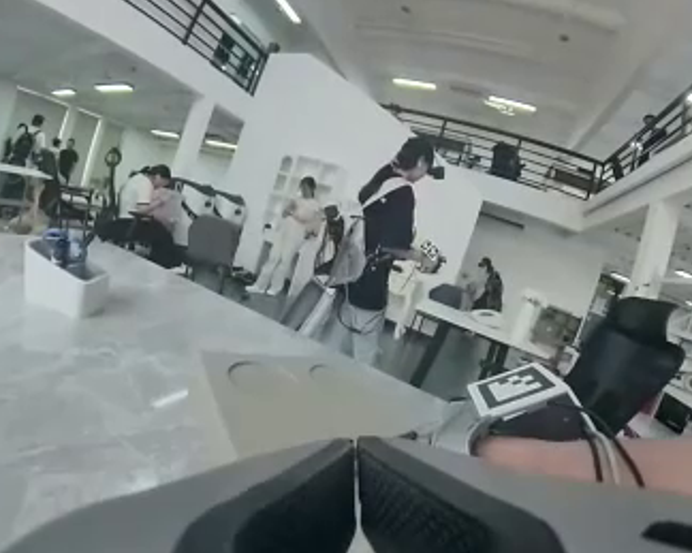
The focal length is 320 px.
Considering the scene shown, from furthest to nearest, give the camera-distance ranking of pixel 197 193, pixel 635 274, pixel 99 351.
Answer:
pixel 197 193
pixel 635 274
pixel 99 351

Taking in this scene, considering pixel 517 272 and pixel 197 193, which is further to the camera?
pixel 517 272

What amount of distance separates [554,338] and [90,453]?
6736 mm

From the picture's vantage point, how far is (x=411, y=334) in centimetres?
412.6

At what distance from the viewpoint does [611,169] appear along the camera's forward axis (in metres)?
4.17

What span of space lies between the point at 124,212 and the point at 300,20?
5.39 meters

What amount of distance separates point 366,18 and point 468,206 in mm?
5178

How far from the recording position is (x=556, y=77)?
207.04 inches

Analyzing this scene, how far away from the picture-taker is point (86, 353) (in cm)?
33.9

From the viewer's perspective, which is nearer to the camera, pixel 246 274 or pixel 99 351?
pixel 99 351

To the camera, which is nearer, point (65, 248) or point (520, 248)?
point (65, 248)

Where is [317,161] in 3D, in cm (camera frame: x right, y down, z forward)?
(-39.9, -160.0, 429.4)

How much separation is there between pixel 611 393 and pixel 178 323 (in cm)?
138.4

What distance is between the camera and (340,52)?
646.6 centimetres

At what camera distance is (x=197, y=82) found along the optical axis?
3.78 m

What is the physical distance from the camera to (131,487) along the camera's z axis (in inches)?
8.07

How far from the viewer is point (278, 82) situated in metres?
4.55

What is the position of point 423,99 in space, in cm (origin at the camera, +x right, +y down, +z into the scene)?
(216.3, -494.3, 814.5)

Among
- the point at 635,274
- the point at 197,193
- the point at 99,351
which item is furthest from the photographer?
the point at 197,193

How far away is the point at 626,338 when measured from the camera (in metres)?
1.02

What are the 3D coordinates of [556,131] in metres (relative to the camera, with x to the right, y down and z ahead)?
(5.376, -3.725, 6.951)

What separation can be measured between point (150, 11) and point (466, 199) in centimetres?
469.0

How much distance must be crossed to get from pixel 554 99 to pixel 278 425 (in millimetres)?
8401
